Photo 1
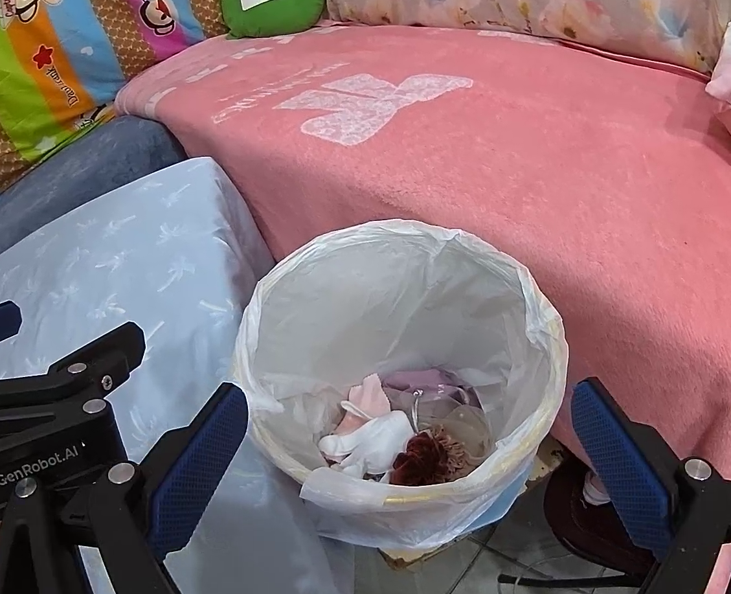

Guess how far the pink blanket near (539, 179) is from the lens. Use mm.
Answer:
350 millimeters
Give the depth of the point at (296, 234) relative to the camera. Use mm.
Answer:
542 millimeters
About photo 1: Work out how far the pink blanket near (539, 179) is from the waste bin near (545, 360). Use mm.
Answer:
187 millimeters
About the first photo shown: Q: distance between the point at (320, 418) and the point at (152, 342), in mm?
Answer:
195 millimeters
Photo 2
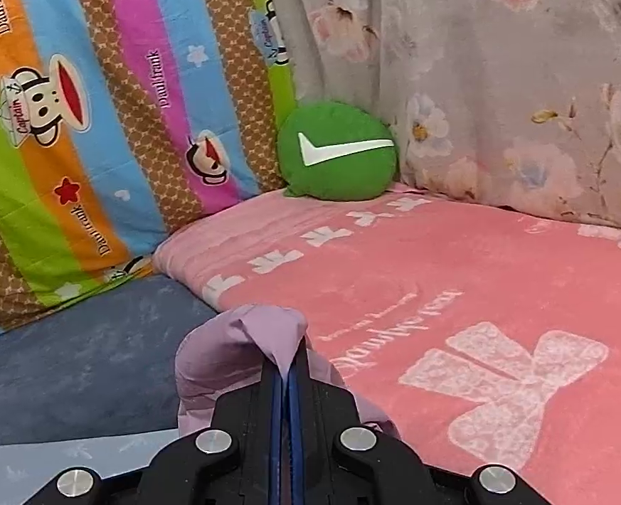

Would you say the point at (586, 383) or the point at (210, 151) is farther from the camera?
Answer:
the point at (210, 151)
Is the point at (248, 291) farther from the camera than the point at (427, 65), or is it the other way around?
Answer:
the point at (427, 65)
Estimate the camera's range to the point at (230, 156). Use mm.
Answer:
1189 millimeters
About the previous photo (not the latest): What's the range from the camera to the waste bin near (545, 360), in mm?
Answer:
261 millimeters
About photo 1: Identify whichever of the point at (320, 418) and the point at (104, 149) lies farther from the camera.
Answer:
the point at (104, 149)
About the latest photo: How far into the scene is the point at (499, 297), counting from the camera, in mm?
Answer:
688 millimeters
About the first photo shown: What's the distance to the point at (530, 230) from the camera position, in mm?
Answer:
306 millimeters
